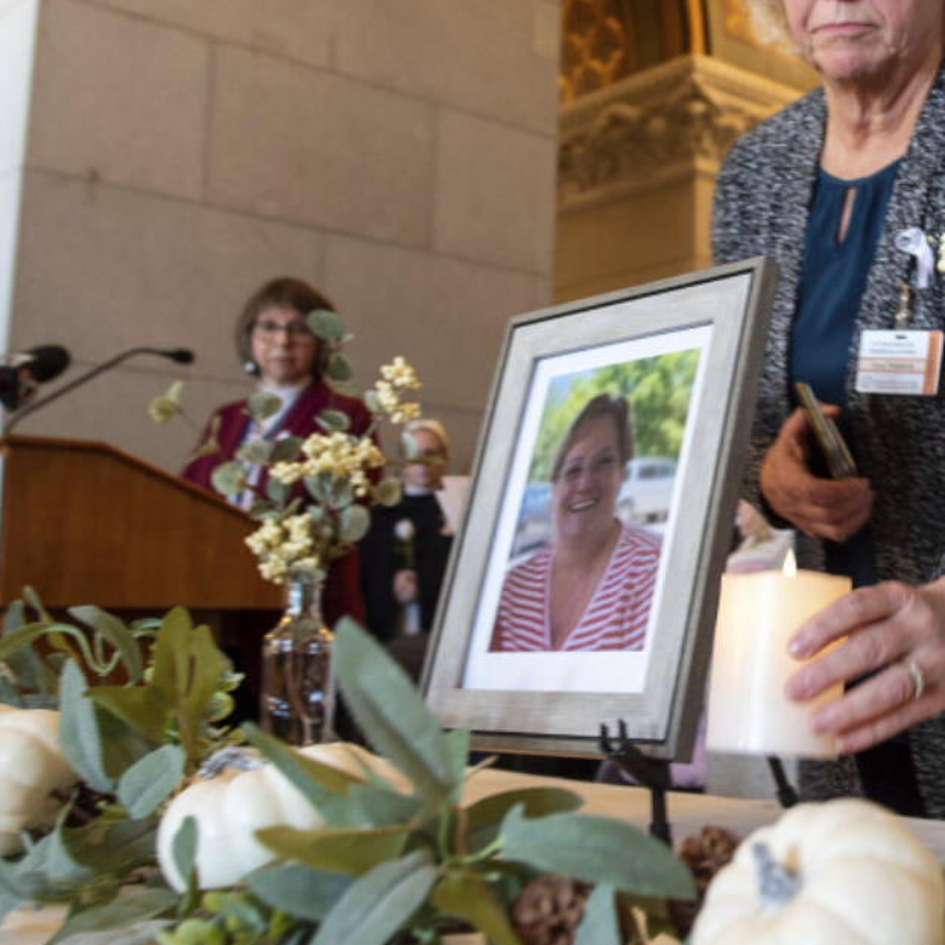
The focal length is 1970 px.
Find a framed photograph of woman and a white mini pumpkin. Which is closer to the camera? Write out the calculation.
Framed photograph of woman: pixel (600, 517), depth ≈ 133.9 cm
White mini pumpkin: pixel (819, 932), depth ≈ 79.3 cm
Compare the depths: 79.3 < 133.9
Answer: white mini pumpkin
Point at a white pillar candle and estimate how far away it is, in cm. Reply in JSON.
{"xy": [766, 663], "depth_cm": 130.5}
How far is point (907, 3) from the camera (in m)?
1.934
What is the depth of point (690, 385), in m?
1.310
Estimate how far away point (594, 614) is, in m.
1.308
